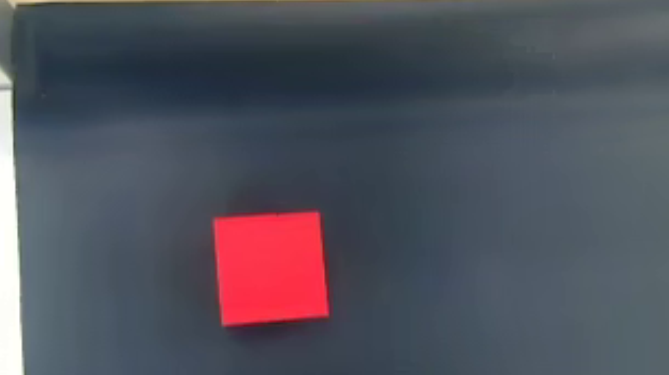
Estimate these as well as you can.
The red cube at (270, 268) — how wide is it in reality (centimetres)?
3.0 centimetres, roughly.

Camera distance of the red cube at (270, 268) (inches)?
The camera is 5.9 inches from the red cube at (270, 268).

